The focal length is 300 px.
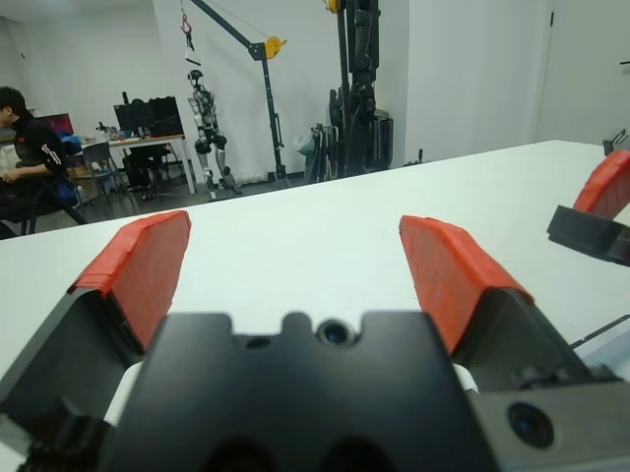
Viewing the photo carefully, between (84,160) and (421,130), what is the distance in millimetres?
3172

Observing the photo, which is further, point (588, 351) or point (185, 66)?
point (185, 66)

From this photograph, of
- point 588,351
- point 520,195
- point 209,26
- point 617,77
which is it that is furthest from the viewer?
point 209,26

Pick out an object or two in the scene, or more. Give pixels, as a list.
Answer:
- person [29,147]

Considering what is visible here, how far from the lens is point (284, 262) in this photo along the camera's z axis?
0.34 m

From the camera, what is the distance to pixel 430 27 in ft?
8.25

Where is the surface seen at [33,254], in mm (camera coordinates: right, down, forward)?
(-405, 11, 452)

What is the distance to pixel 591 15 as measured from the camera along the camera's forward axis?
82.69 inches

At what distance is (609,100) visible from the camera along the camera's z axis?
213.6cm

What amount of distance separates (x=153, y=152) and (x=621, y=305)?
3.99m

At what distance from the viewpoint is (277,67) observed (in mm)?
3105

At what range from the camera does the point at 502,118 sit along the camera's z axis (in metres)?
2.86

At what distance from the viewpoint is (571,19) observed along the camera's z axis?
2.26m

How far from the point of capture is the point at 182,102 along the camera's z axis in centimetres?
313.5

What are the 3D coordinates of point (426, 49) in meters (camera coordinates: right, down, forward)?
(1.145, -1.736, 2.585)

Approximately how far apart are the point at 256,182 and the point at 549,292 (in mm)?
3500

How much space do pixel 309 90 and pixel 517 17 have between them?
1954 millimetres

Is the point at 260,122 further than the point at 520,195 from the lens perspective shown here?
Yes
